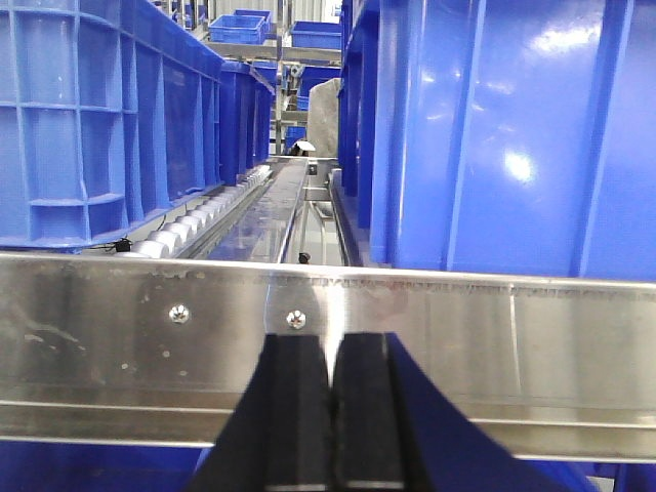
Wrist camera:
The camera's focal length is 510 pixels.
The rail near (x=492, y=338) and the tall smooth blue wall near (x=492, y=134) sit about 0.106 m from each other.
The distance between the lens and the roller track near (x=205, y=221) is 0.494 m.
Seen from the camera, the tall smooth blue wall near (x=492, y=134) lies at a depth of 0.264 m.
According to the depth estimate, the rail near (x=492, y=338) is 0.261 m from the camera.
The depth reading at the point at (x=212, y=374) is 0.255 m.
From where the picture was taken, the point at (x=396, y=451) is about 0.077 m away.
